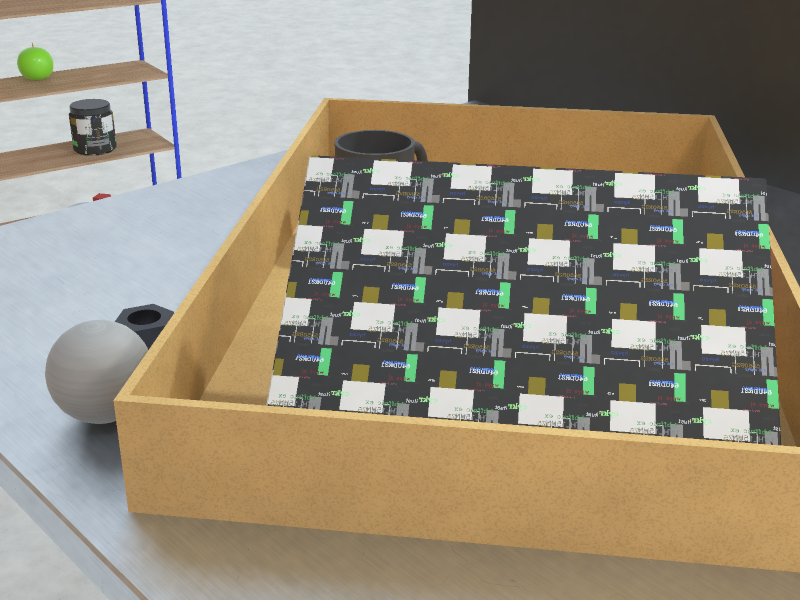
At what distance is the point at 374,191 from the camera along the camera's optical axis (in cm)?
66.2

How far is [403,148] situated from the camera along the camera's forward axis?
93.4 cm

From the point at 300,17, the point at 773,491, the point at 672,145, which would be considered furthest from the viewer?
the point at 300,17

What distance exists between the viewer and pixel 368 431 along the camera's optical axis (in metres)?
0.551

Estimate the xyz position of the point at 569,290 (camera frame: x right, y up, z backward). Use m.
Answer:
(0.101, 0.006, -0.622)

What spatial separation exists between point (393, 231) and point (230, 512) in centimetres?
19.6

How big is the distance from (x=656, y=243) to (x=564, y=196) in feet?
0.209

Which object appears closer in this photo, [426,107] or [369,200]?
[369,200]

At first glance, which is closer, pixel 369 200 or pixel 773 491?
pixel 773 491

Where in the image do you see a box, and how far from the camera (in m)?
(532, 298), 0.621 m

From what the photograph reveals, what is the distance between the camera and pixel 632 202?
2.118ft

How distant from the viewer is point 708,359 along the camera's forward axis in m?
0.596

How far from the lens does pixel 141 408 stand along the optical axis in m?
0.563

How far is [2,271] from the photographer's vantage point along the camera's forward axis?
882 millimetres

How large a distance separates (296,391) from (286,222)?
34.6 cm

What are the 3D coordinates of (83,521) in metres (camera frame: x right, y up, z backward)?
(-0.179, -0.125, -0.589)

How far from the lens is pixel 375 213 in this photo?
655mm

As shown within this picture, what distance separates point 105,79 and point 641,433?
5.910 feet
